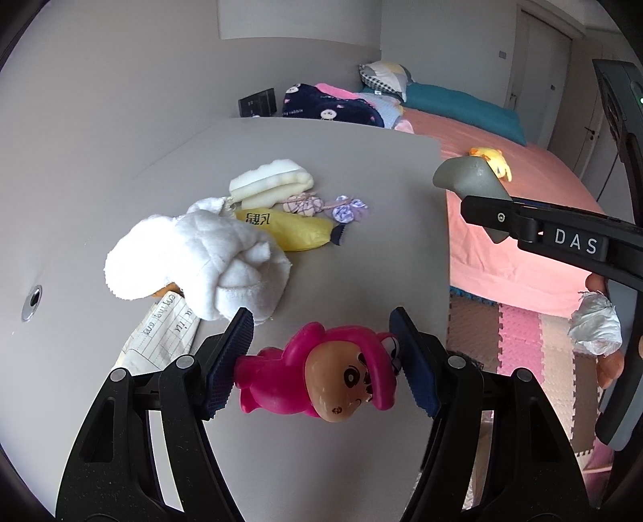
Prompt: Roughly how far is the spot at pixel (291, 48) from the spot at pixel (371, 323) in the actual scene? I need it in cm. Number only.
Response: 90.8

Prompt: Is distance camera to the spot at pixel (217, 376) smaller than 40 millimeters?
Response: Nope

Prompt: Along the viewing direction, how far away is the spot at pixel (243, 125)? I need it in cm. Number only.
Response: 45.9

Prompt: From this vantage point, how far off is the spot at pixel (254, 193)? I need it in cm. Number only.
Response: 22.8

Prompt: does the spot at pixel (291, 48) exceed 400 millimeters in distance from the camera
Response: Yep

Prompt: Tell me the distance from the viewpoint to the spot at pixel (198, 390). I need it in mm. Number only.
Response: 64

